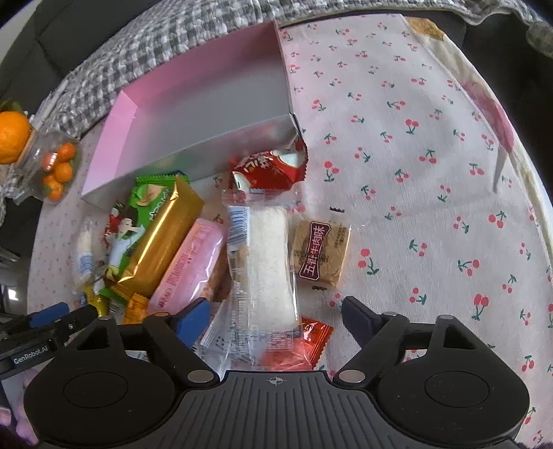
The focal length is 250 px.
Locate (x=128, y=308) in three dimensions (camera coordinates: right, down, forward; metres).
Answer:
(-0.108, 0.051, 0.161)

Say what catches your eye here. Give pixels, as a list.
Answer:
- clear-wrapped cake (266,249)

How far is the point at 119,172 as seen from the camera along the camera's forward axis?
284 mm

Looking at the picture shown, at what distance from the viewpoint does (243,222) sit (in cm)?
16.4

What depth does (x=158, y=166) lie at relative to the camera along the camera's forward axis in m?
0.20

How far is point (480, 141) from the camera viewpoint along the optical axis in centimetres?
15.9

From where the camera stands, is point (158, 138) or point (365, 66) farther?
point (158, 138)

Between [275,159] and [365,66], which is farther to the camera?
[365,66]

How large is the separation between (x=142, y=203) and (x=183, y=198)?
38mm

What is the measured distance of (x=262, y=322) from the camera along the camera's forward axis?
0.15m

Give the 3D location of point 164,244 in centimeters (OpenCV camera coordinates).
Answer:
(-8.3, 0.4, 18.0)

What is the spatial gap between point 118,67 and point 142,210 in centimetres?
33.0

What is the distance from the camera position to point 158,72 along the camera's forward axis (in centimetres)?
28.0

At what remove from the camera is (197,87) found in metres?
0.29

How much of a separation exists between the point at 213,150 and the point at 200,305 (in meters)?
0.13

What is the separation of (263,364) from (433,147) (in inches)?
8.00

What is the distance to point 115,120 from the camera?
0.941 feet

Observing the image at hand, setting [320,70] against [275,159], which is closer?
[275,159]
